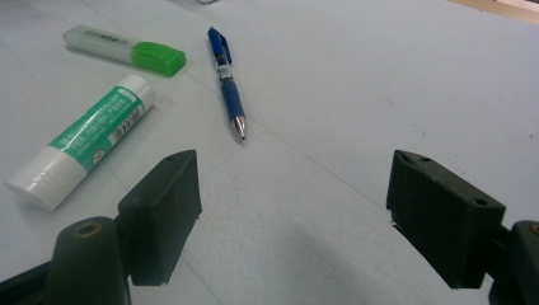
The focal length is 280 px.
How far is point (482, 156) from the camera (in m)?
0.18
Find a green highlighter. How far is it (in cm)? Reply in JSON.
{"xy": [126, 48], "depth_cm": 23.4}
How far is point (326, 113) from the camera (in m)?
0.20
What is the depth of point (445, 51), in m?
0.26
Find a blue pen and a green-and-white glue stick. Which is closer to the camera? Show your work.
Blue pen: pixel (226, 83), depth: about 20.7 cm
Green-and-white glue stick: pixel (85, 139), depth: about 15.6 cm
Compare the depths: 15.6 < 20.7
Closer to the camera: green-and-white glue stick
